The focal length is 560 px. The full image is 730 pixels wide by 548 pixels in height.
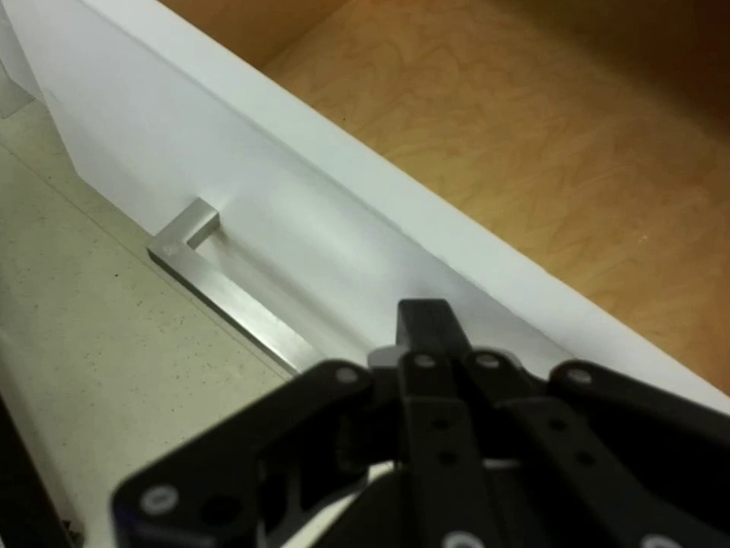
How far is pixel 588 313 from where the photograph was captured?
0.158m

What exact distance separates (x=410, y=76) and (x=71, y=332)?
2.912 ft

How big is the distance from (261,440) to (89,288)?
1.093 meters

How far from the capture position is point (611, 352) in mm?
154

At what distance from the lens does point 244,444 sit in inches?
3.79

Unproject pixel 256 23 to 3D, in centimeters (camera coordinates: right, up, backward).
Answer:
(-6.8, 15.5, -34.3)

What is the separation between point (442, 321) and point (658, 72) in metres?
0.397

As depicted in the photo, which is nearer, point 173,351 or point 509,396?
point 509,396

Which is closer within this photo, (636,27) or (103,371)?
(636,27)

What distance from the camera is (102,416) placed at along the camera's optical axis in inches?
38.24

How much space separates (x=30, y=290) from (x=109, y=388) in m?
0.253

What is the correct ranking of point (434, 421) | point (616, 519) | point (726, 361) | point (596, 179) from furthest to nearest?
1. point (596, 179)
2. point (726, 361)
3. point (434, 421)
4. point (616, 519)

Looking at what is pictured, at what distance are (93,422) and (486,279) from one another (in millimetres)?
994

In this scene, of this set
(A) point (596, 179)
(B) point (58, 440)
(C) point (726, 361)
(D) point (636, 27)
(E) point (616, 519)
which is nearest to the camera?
(E) point (616, 519)

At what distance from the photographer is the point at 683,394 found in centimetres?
15.2

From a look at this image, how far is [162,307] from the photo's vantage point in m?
1.074

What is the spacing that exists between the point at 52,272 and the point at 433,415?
113.9 cm

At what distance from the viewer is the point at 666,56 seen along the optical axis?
1.488ft

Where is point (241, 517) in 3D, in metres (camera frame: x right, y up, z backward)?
(-0.019, -0.038, -0.085)

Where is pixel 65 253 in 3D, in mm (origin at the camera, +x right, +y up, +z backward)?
(-600, 40, -1072)

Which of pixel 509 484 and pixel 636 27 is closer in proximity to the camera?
pixel 509 484

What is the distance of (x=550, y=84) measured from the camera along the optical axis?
0.424 metres

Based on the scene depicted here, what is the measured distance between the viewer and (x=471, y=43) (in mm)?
424
